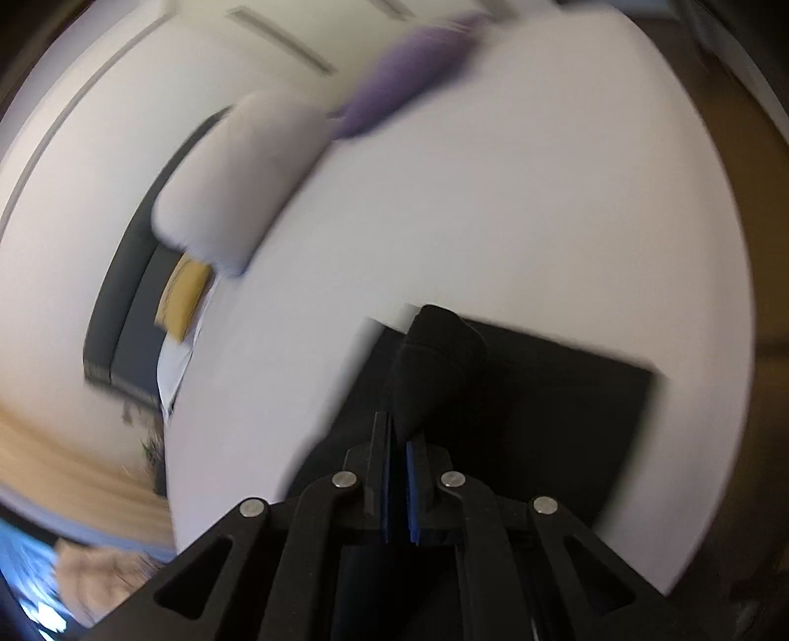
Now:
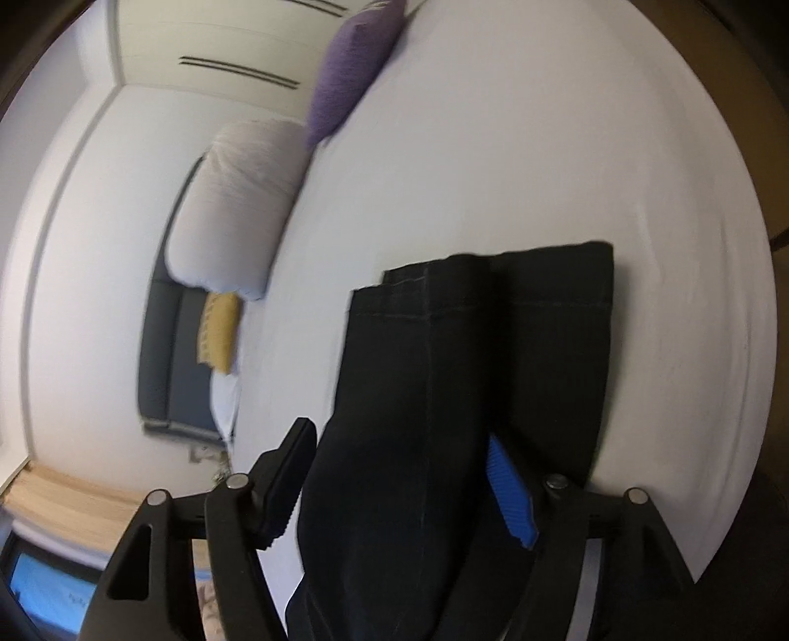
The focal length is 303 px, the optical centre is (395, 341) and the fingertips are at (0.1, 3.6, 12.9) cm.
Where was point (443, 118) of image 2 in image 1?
[499, 172]
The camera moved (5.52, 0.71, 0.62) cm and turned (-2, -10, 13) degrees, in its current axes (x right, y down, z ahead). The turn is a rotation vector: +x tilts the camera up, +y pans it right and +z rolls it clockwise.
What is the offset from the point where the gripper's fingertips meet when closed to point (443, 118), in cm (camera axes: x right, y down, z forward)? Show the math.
Same point in image 1: (499, 172)
Lens distortion: noticeable, but triangulation still works here
Corrected for the turn = (499, 172) rotated by (2, 10, -13) degrees = (518, 118)
Parallax in x = 518 - 443 = 75 px
Pixels from centre = 518 - 395 = 123 px
Depth = (focal length * move right - pixels from centre * move ahead) / parallax = (303 * 5.52 - 123 * 0.62) / 75 = (1672.56 - 76.26) / 75 = 1596.3 / 75 = 21.3 cm
Right of the camera ~ 4.3 cm
Down from the camera ~ -19.8 cm
Offset = (right, down, depth) - fingertips = (4.3, -19.8, 21.3) - (0.1, 3.6, 12.9) = (4.2, -23.4, 8.4) cm
Would the fingertips close on that exact spot? no
